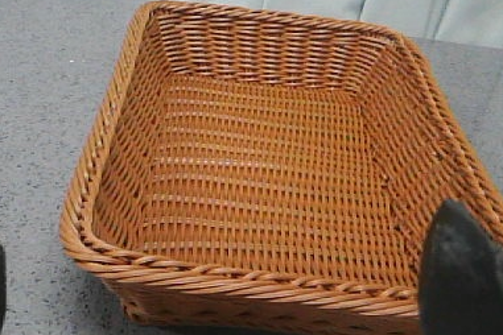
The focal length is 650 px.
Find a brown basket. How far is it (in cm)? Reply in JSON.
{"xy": [273, 156], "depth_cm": 48.7}
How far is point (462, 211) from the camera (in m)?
0.10
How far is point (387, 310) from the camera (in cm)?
29.6
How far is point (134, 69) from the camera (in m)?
0.48
